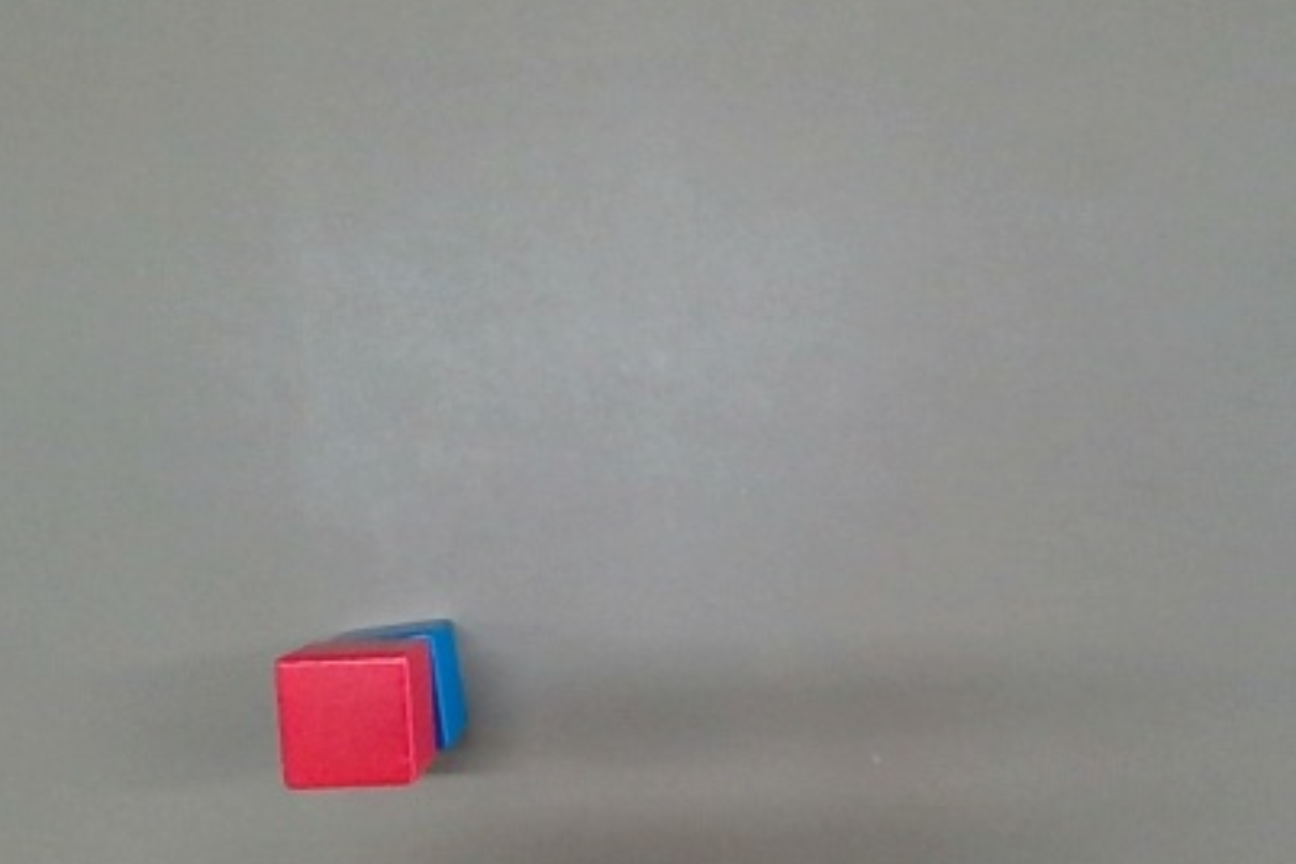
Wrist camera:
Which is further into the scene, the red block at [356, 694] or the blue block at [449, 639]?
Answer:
blue block
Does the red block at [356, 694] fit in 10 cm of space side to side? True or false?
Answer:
True.
